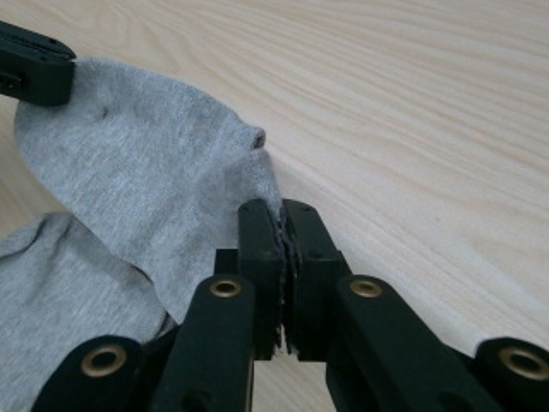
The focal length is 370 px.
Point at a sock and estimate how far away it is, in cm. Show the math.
Position in the image: (150, 158)
Edge pixels: (86, 226), (215, 100)
Size in the image = √((215 - 86)² + (226 - 100)²) = 180 px
Actual size ≈ 8.0 cm
Distance from the camera = focal length × actual size / size in the image = 370 × 8.0 / 180 = 16.4 cm
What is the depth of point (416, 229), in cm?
16.9
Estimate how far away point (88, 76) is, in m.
0.16
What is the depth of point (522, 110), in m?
0.19
